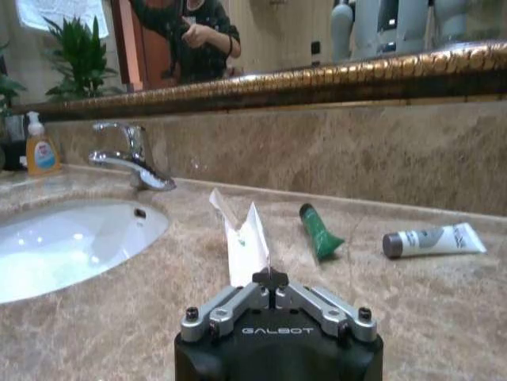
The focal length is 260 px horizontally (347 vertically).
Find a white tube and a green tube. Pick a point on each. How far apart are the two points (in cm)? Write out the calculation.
White tube: at (431, 240), depth ≈ 29.8 cm
Green tube: at (319, 230), depth ≈ 33.1 cm
Offset in the image plane ≈ 12.2 cm
Depth offset = 33.1 − 29.8 = 3.3 cm
Total distance = √(offset in the image plane² + depth offset²) = √(12.2² + 3.3²) = 12.6 cm
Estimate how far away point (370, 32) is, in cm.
112.7
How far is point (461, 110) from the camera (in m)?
0.367
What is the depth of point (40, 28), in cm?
121.6
